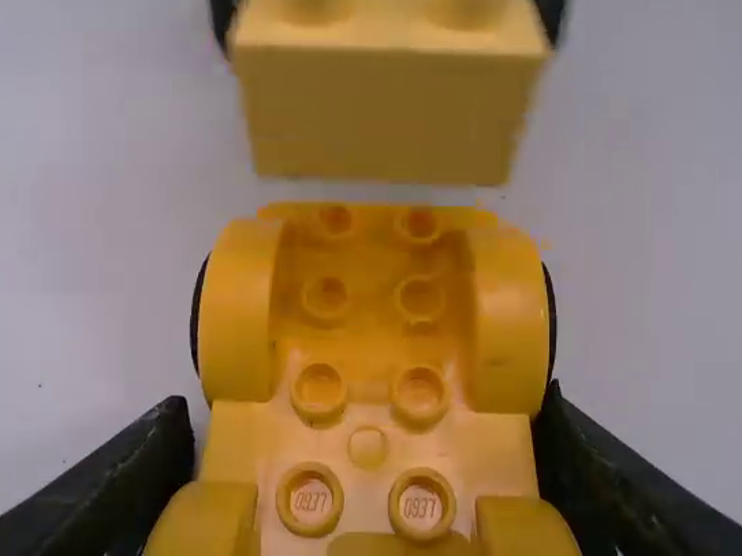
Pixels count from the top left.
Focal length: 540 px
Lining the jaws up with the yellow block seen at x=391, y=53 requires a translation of 0.3 centimeters to the right and 6.5 centimeters up.
